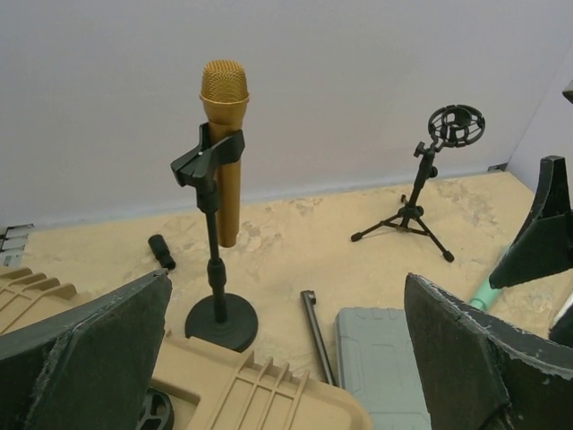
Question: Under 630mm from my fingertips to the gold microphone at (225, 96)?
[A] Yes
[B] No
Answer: A

